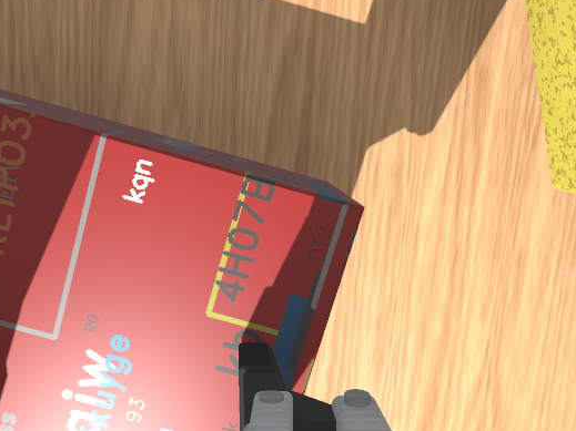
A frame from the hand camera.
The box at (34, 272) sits 0.13 meters from the camera.
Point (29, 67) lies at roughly 0.18 meters from the camera.
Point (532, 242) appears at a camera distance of 0.20 meters.
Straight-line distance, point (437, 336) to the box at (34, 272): 0.14 meters.
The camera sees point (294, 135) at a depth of 0.19 meters.
